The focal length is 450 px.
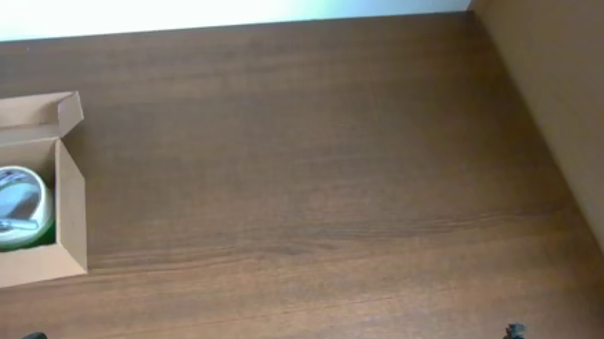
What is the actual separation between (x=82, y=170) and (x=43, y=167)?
0.067m

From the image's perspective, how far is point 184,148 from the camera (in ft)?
2.087

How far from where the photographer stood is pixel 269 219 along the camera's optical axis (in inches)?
23.50

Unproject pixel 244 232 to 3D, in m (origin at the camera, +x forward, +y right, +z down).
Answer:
(0.583, -0.076, 0.083)

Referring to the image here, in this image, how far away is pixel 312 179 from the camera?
638 mm

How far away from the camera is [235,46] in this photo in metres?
0.751

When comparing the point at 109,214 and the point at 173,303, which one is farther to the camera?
the point at 109,214

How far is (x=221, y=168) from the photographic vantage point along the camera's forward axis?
627mm

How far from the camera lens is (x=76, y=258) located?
491 millimetres

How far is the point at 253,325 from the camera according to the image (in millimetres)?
522

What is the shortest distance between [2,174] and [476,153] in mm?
645

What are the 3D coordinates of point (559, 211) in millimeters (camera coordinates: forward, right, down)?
(665, 371, 62)

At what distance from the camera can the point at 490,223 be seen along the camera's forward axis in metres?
0.638

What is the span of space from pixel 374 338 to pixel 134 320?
28.7 cm

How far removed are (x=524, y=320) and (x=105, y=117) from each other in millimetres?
635

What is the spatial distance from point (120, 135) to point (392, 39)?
1.603 feet

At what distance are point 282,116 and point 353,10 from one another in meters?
0.265

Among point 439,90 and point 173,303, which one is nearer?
point 173,303

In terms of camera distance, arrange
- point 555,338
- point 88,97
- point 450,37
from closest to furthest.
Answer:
point 555,338 → point 88,97 → point 450,37

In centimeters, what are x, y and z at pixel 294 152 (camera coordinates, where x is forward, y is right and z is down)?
(65.8, -1.2, -2.4)

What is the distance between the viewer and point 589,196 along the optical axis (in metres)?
0.658

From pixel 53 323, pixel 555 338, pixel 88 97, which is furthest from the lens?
pixel 88 97

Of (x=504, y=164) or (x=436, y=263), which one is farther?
(x=504, y=164)
